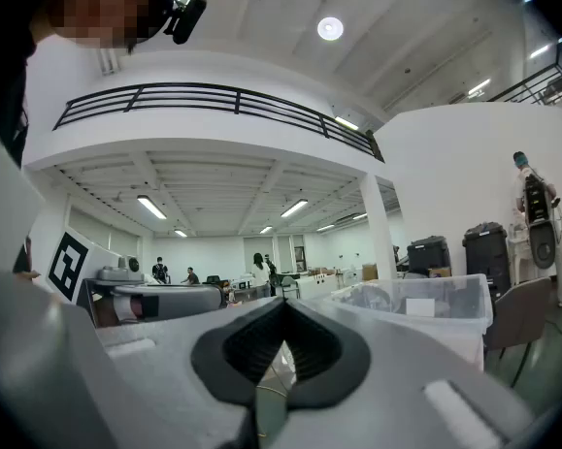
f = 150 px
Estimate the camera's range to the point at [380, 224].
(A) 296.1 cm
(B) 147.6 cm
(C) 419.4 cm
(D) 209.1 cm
(D) 209.1 cm
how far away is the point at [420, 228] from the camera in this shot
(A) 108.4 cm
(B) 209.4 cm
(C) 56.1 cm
(B) 209.4 cm
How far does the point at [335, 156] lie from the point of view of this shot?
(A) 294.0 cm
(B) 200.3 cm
(B) 200.3 cm
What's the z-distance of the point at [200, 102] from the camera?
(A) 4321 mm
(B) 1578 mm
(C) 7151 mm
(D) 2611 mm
(B) 1578 mm
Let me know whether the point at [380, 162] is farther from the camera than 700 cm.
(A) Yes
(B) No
(B) No
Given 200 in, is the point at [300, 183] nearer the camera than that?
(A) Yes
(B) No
(A) Yes
